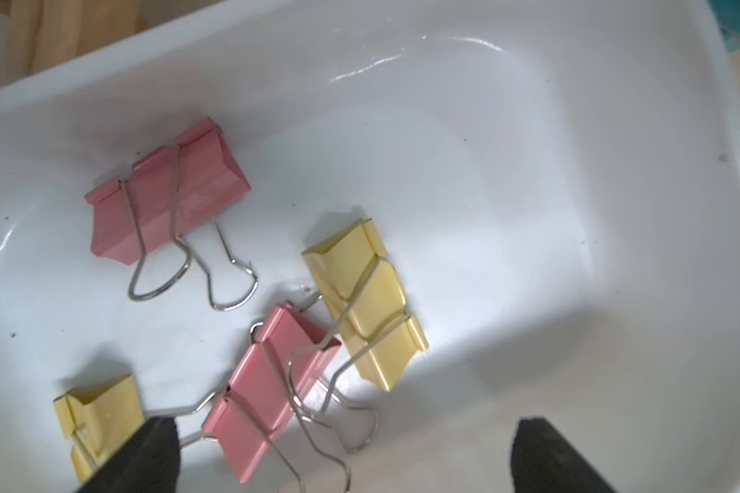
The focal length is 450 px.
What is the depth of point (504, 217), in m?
0.169
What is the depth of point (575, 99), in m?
0.155
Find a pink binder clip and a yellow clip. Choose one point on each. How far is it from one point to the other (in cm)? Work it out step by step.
Pink binder clip: pixel (186, 182), depth ≈ 14.8 cm
Yellow clip: pixel (342, 257), depth ≈ 15.4 cm
Offset in the image plane ≈ 5.6 cm
Depth offset = 15.4 − 14.8 = 0.6 cm
Distance = √(offset in the image plane² + depth offset²) = √(5.6² + 0.6²) = 5.6 cm
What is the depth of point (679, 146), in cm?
12.2
